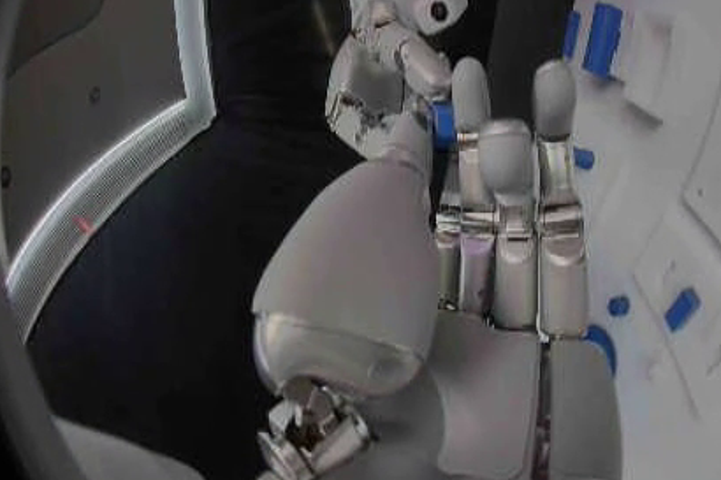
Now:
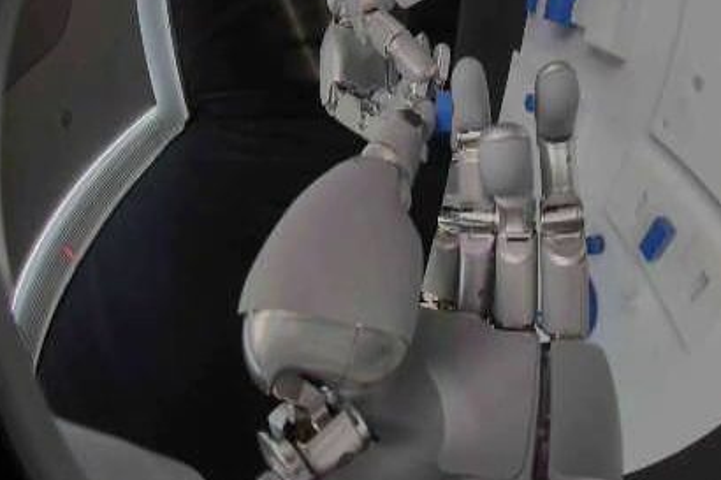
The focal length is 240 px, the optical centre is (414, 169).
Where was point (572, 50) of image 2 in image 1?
[608, 101]
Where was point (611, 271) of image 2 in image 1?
[634, 336]
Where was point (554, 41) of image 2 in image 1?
[592, 92]
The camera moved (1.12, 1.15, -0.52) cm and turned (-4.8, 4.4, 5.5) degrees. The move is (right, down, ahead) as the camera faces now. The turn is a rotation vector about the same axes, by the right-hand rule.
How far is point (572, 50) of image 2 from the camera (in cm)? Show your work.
In image 1: (608, 101)
Lens distortion: too large to triangulate
Estimated depth ~ 21.0 cm
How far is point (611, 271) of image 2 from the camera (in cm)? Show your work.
In image 1: (634, 336)
Lens distortion: too large to triangulate
Estimated depth ~ 15.7 cm
